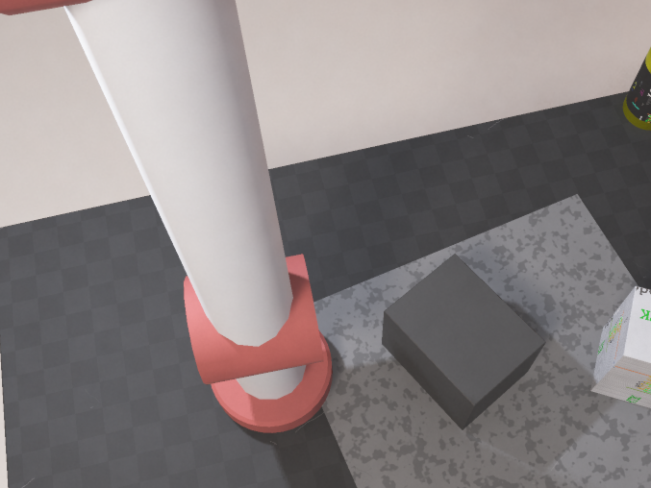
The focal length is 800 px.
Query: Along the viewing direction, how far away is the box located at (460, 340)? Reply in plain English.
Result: The box located at (460, 340) appears at a camera distance of 777 mm.
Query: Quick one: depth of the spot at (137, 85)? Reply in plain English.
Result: From the lens, the spot at (137, 85) is about 371 mm away.
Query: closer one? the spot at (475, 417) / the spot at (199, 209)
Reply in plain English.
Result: Of the spot at (475, 417) and the spot at (199, 209), the camera is closer to the spot at (199, 209).
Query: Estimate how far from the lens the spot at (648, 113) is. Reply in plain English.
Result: The depth of the spot at (648, 113) is 971 mm.
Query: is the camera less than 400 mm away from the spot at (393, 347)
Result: no
